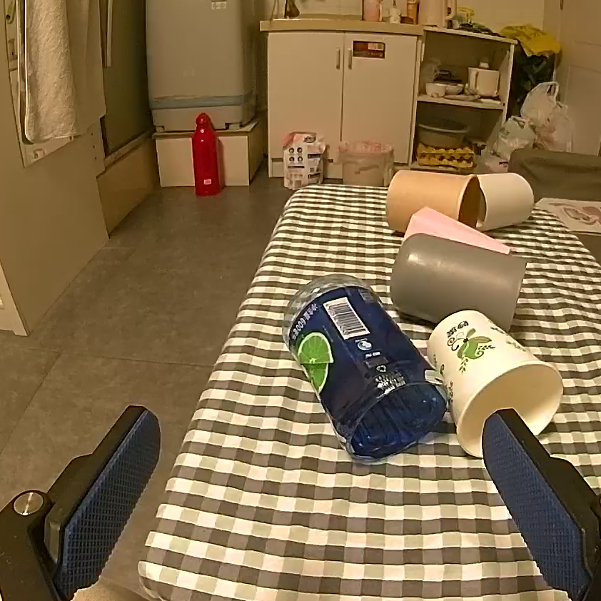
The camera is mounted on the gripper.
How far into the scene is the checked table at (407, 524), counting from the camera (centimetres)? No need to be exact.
21 centimetres
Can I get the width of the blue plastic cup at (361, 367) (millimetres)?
61 millimetres
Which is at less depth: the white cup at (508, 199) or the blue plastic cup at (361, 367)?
the blue plastic cup
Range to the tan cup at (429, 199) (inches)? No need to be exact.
17 inches
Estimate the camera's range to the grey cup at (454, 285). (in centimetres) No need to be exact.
32 centimetres
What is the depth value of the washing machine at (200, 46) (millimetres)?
1712 millimetres
